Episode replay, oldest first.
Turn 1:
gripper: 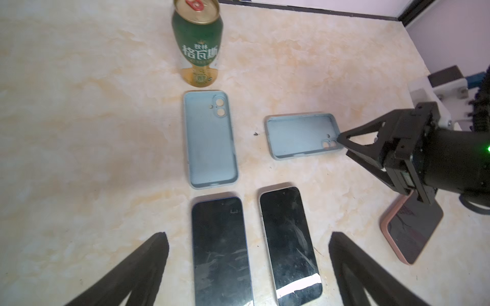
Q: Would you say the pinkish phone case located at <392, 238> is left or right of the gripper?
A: right
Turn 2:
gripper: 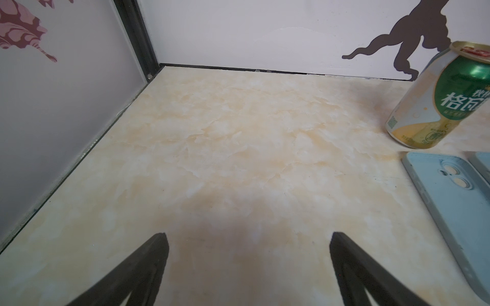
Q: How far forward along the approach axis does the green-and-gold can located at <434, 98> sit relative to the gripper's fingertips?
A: about 13.4 cm
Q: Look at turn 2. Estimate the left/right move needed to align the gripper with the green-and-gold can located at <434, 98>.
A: 21.7 cm right
